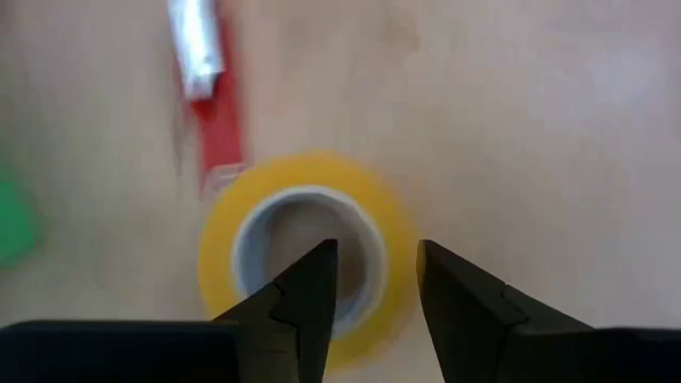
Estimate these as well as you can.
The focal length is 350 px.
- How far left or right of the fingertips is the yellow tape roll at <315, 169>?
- 1.8 centimetres to the left
